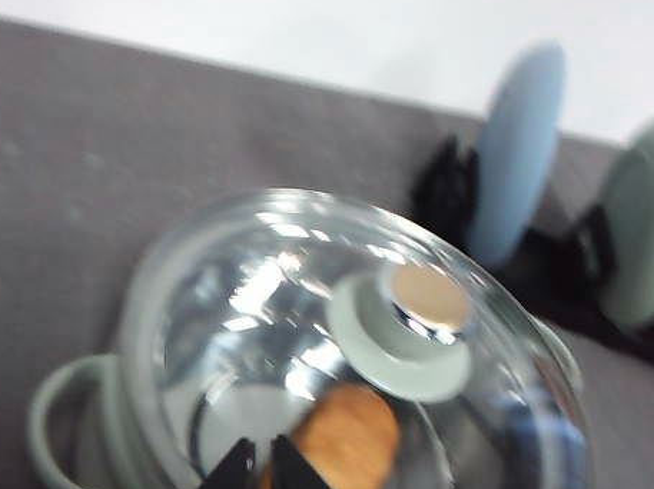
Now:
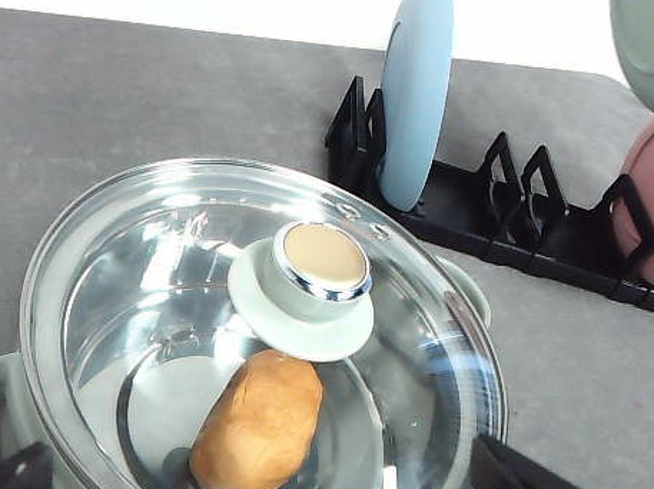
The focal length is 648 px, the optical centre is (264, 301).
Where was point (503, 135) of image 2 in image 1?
[599, 208]
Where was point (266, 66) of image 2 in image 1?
[360, 117]
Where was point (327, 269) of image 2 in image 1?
[430, 309]
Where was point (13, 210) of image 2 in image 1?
[109, 226]
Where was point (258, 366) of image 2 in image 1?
[337, 401]
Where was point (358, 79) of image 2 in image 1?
[457, 139]
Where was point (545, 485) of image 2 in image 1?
on the gripper
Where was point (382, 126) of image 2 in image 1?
[477, 186]
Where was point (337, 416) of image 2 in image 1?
[404, 464]
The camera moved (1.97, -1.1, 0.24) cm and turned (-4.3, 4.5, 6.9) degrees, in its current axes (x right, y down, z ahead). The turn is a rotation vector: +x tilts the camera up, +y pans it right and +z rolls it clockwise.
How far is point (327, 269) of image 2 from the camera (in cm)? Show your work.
Same point in image 1: (430, 309)
Lens distortion: small
Without the rotation = (430, 309) rotated by (4.3, -4.5, -6.9) degrees = (374, 244)
Parallax in x = 374 - 327 = 47 px
Pixels from centre = 374 - 264 = 110 px
Depth = (focal length * move right - pixels from centre * move ahead) / parallax = (648 * 1.97 - 110 * 0.24) / 47 = (1276.56 - 26.4) / 47 = 1250.16 / 47 = 26.6 cm
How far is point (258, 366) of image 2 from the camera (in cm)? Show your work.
Same point in image 1: (337, 401)
Lens distortion: small
Without the rotation = (337, 401) rotated by (4.3, -4.5, -6.9) degrees = (294, 345)
Parallax in x = 294 - 258 = 36 px
Pixels from centre = 294 - 264 = 30 px
Depth = (focal length * move right - pixels from centre * move ahead) / parallax = (648 * 1.97 - 30 * 0.24) / 36 = (1276.56 - 7.2) / 36 = 1269.36 / 36 = 35.3 cm
